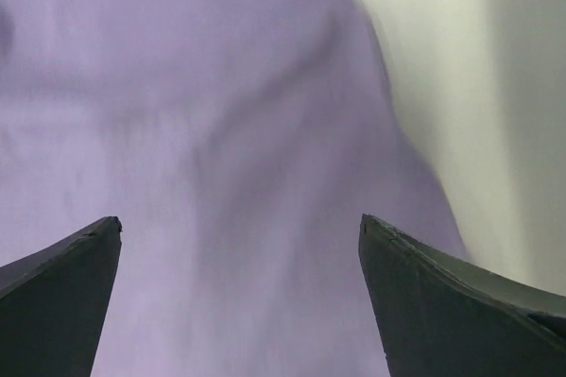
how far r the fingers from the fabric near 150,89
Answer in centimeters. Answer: 9.0 centimeters
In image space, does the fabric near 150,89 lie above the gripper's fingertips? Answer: yes
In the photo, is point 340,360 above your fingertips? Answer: no
